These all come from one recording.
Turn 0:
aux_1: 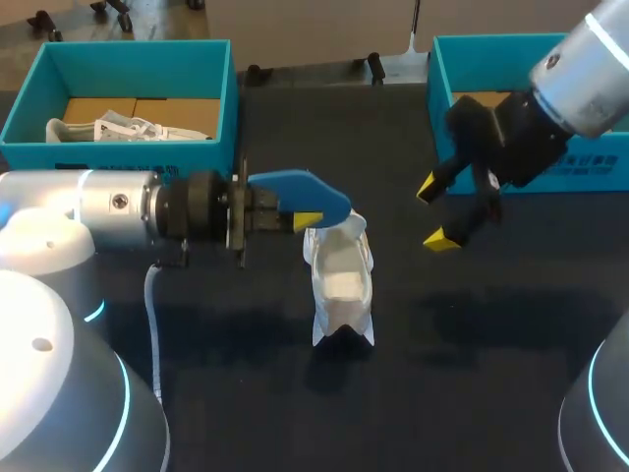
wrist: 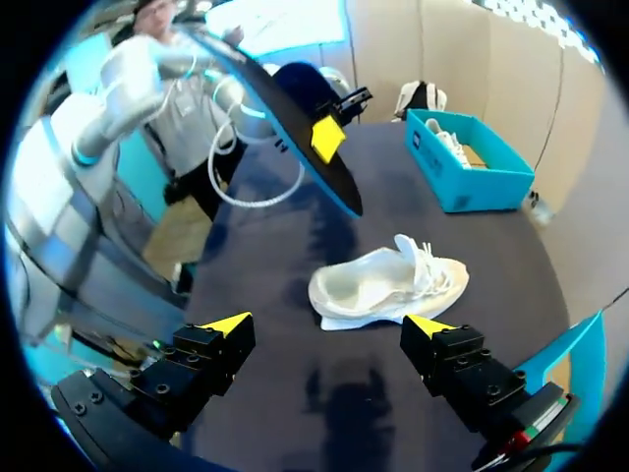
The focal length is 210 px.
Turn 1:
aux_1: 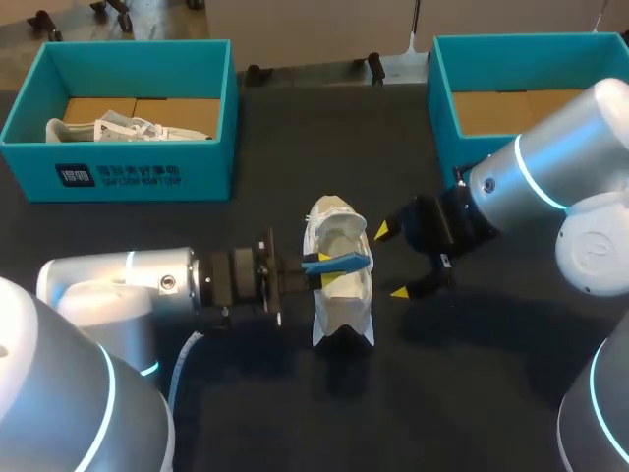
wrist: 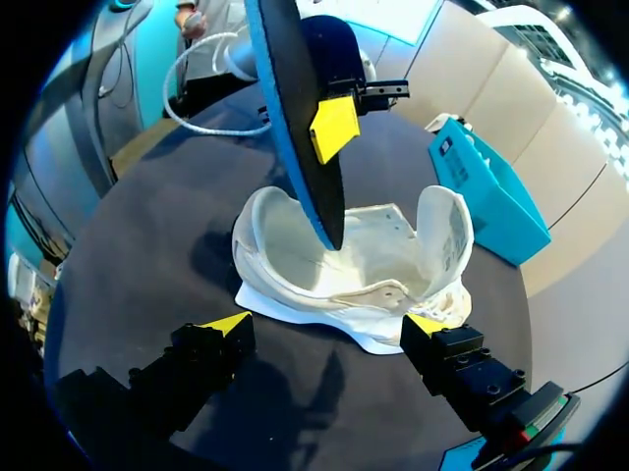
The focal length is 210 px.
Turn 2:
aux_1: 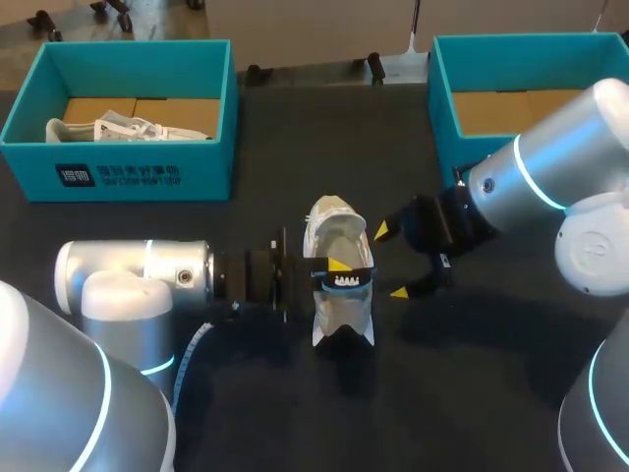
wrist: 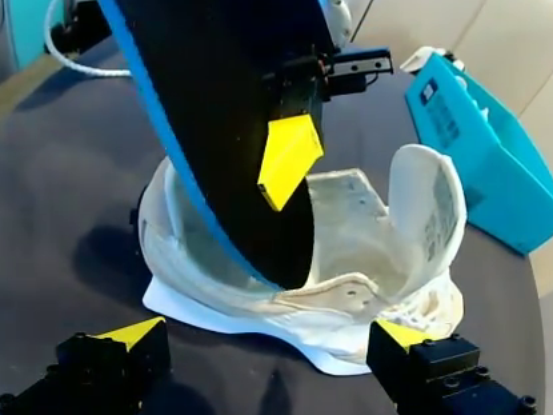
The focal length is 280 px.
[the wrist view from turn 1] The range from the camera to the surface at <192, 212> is 0.236 meters.
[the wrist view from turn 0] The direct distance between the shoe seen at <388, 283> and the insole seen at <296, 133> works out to 0.289 meters.
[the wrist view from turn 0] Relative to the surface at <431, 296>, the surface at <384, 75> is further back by 1.081 meters.
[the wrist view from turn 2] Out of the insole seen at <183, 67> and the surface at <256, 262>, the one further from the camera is the surface at <256, 262>.
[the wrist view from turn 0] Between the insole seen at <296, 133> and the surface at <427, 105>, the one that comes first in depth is the insole seen at <296, 133>.
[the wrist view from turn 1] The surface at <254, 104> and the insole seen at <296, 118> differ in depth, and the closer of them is the insole seen at <296, 118>.
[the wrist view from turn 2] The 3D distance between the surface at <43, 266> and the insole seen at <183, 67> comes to 0.221 meters.
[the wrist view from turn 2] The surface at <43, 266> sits 0.175 meters from the camera.
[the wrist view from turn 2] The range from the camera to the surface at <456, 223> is 0.098 meters.
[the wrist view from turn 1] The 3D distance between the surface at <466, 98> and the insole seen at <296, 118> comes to 2.083 meters.
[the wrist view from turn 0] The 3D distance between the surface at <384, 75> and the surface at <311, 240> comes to 1.838 meters.
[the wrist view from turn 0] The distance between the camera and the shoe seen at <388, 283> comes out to 0.342 meters.
